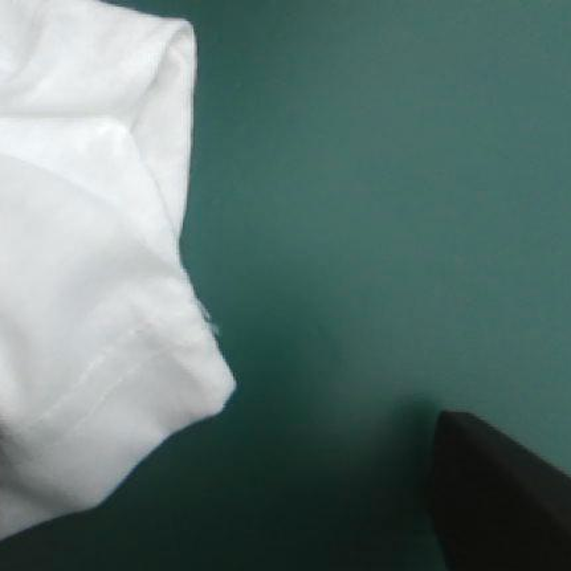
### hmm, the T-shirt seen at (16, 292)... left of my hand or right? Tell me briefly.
Left, no doubt.

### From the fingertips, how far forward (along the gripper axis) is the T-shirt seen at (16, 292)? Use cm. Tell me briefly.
About 1.1 cm along the axis.

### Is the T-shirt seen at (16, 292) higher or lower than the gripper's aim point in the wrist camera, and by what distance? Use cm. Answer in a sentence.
That's 2.9 cm up, gripper frame.

